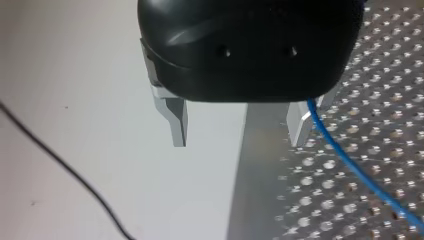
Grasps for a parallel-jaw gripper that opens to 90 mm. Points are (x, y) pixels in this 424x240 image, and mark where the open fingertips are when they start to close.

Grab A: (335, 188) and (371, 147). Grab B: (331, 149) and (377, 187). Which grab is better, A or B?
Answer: A

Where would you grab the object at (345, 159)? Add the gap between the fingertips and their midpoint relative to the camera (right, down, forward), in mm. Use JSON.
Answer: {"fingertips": [[342, 178], [367, 159]], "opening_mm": 30, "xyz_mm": [135, 38, 296]}

